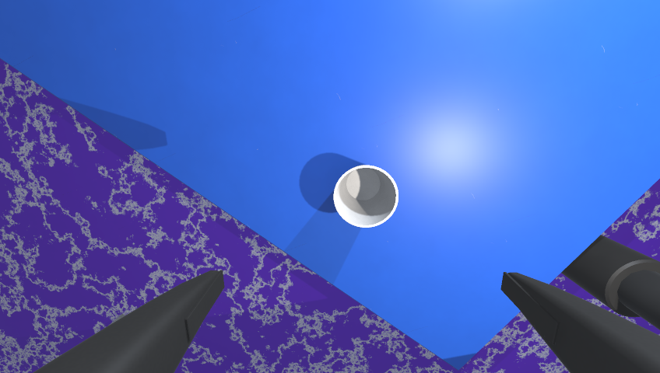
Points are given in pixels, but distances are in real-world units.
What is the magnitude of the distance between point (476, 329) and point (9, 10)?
0.812 meters

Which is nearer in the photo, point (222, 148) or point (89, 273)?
point (222, 148)

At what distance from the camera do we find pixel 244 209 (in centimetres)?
43.8

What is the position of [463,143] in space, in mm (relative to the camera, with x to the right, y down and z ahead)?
(181, -58, 395)

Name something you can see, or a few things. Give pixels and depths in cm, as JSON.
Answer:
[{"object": "cup", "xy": [366, 196], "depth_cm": 41.6}]

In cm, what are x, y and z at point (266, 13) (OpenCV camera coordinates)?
(-8.2, -22.3, 37.6)

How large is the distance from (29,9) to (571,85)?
72.2cm

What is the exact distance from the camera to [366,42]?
0.375 meters

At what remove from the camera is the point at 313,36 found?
0.378 metres

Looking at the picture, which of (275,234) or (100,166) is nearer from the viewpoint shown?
(275,234)

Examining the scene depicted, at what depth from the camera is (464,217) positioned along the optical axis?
418mm

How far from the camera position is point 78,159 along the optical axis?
1.357m

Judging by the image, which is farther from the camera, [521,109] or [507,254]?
[507,254]

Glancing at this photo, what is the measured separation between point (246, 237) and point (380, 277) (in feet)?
3.469

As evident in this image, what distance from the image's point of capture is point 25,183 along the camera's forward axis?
55.21 inches

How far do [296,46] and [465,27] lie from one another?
0.699 feet

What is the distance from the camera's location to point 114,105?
41.6 centimetres

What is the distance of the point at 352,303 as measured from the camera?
142.7cm
